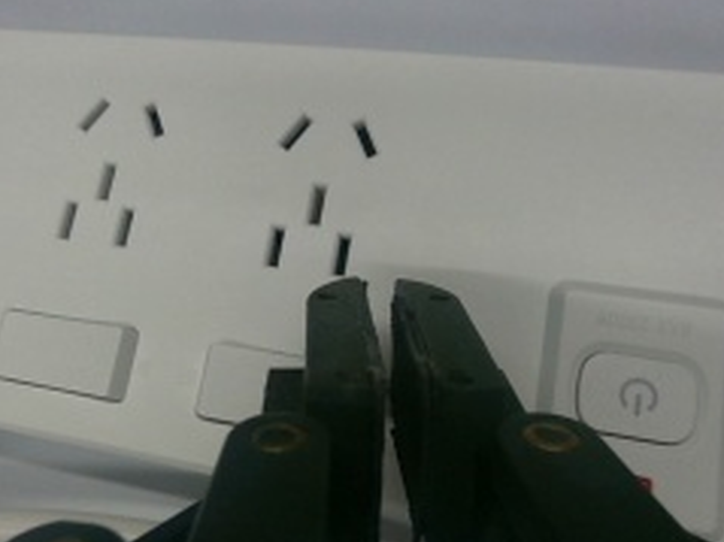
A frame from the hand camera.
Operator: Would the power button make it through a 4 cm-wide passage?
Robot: yes
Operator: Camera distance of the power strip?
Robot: 13 cm
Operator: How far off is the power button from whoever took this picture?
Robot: 10 cm
